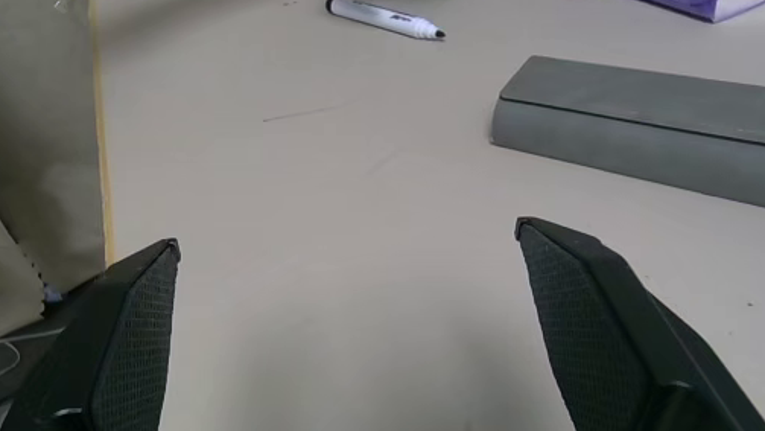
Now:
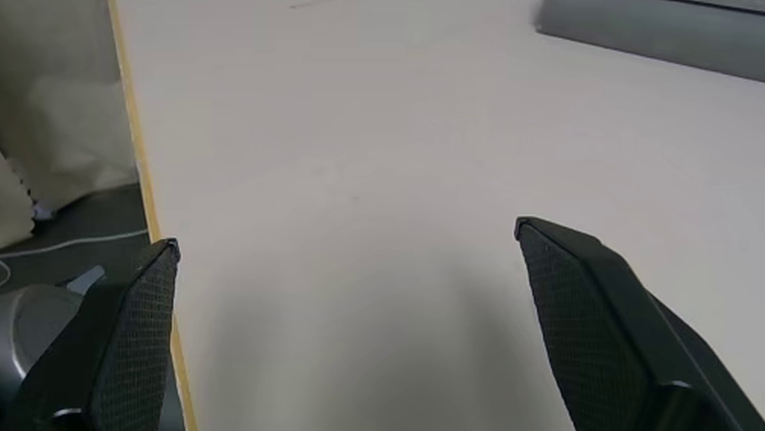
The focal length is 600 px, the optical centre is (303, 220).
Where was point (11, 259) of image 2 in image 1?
[21, 342]
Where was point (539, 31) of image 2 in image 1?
[492, 143]
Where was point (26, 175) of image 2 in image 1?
[37, 259]
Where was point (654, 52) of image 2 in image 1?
[600, 164]
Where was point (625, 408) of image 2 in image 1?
on the gripper
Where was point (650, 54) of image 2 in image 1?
[596, 165]
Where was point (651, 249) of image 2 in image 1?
hidden
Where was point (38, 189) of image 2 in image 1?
[49, 273]
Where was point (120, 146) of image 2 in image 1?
hidden
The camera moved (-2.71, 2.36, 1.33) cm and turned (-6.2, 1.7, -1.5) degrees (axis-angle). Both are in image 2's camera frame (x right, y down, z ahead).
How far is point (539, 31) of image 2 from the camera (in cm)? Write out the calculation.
In image 1: (492, 143)
Lens distortion: small
Without the rotation = (492, 143) rotated by (6.2, -1.7, 1.5) degrees = (479, 82)
Parallax in x = 479 - 539 = -60 px
Pixels from centre = 479 - 303 = 176 px
Depth = (focal length × move right - pixels from centre × move ahead) / parallax = (600 × (-2.71) - 176 × 1.33) / (-60) = (-1626 - 234.08) / (-60) = -1860.08 / (-60) = 31.0 cm
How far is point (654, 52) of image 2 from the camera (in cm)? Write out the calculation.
In image 1: (600, 164)
Lens distortion: small
Without the rotation = (600, 164) rotated by (6.2, -1.7, 1.5) degrees = (585, 107)
Parallax in x = 585 - 654 = -69 px
Pixels from centre = 585 - 303 = 282 px
Depth = (focal length × move right - pixels from centre × move ahead) / parallax = (600 × (-2.71) - 282 × 1.33) / (-69) = (-1626 - 375.06) / (-69) = -2001.06 / (-69) = 29.0 cm
